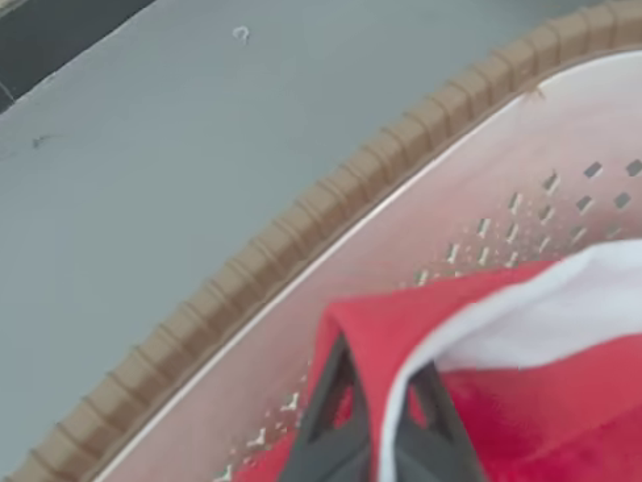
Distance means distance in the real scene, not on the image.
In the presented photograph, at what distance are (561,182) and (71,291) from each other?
25.2cm

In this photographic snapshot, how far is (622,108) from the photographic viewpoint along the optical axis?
0.160 metres

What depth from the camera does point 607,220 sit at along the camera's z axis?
0.189 meters

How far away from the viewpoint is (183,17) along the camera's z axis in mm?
417

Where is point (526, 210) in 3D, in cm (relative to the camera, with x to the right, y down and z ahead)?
(6.2, -0.9, 18.8)

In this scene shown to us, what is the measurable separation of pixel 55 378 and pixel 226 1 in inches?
9.78

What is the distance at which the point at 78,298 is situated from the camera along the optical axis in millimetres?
335

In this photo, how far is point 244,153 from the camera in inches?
14.22

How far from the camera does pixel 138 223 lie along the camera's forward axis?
0.350 meters

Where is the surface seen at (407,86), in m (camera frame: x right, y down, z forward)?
(0.050, -0.088, 0.367)

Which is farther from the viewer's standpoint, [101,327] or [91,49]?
[91,49]

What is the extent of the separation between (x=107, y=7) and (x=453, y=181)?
1.010ft

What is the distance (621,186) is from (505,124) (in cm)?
4.5

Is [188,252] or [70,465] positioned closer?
[70,465]

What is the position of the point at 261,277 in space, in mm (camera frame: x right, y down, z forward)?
(-13, 8, 153)

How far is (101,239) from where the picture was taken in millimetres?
349

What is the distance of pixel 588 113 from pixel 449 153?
38 mm

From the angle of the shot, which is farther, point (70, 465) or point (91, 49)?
point (91, 49)

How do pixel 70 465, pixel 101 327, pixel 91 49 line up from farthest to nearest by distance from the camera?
pixel 91 49 → pixel 101 327 → pixel 70 465

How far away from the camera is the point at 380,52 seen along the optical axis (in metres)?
0.382

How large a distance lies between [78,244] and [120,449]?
0.222m

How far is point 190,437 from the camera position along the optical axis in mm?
163

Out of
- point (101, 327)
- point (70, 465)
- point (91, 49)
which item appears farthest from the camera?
point (91, 49)
